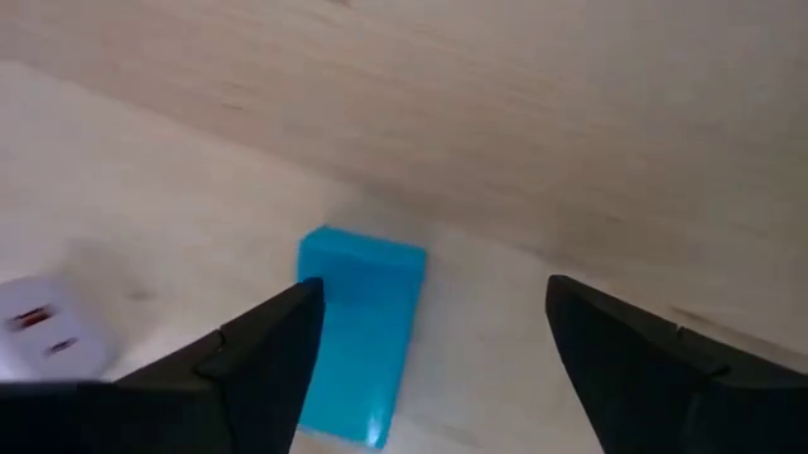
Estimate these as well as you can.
Does the direction the gripper faces take it within 4cm of the flat teal rectangular block at (360,334)? Write 1 for yes and 0 for no.
Answer: 1
The small white plug-in charger at (37,331), left of the hand or right of it?
Answer: left
In gripper-forward terms, how far away is the small white plug-in charger at (37,331) from the tips?
Answer: 2cm
